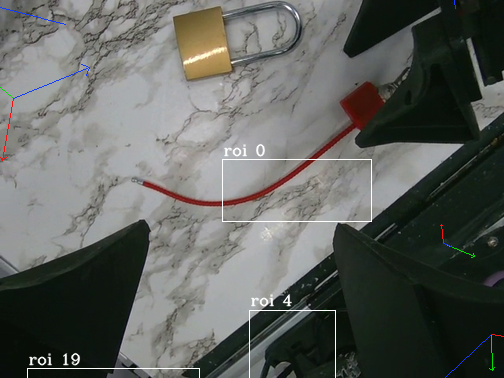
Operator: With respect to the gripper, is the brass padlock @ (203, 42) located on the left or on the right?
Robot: Left
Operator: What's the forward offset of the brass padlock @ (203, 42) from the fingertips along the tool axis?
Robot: 0.202 m
